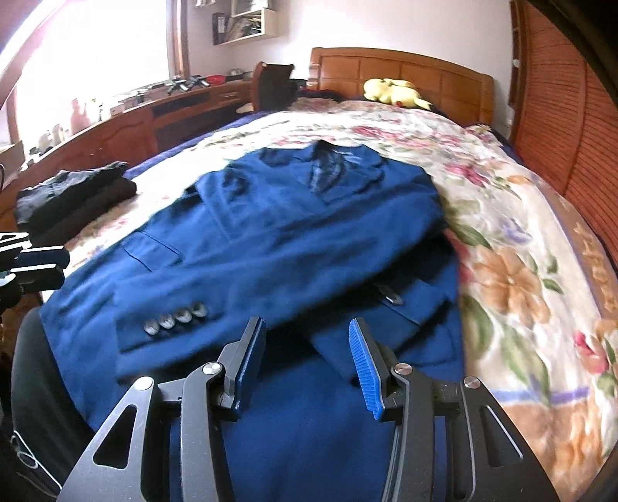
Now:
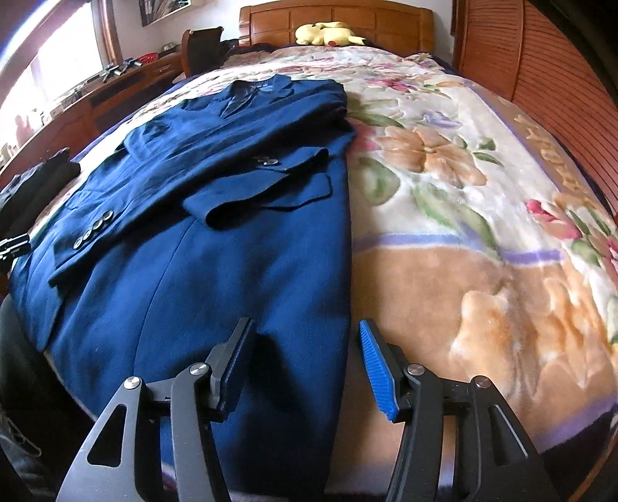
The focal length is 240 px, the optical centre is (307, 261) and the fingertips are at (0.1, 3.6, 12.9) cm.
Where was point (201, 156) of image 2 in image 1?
[318, 265]
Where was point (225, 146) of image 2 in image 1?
[342, 257]
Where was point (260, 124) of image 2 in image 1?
[370, 229]
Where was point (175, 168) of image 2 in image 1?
[290, 275]
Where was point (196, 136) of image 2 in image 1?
[299, 222]
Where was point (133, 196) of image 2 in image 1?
[237, 299]
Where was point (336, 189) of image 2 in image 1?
[457, 350]
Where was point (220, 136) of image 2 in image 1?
[328, 233]
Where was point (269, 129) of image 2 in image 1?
[386, 246]
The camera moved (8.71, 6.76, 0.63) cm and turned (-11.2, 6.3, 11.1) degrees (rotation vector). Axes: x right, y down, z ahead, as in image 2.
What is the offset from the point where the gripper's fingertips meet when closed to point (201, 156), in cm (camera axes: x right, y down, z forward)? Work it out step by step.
In image 1: (318, 265)
Lens distortion: too large to triangulate
Depth ≈ 19.8 cm
Right of the camera ≈ -10.2 cm
Down from the camera ≈ -10.2 cm
From the fingertips = (right, down, depth) - fingertips = (-10.2, -10.2, 19.8) - (0.1, 3.6, 12.9) = (-10.3, -13.8, 6.9) cm
Between the fingers? no
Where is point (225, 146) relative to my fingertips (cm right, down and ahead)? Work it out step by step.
In image 1: (342, 257)
Lens distortion: too large to triangulate
Depth ≈ 20.8 cm
Right of the camera ≈ -8.2 cm
Down from the camera ≈ -11.5 cm
From the fingertips = (right, down, depth) - fingertips = (-8.2, -11.5, 20.8) - (0.1, 3.6, 12.9) = (-8.3, -15.1, 7.9) cm
Between the fingers? no
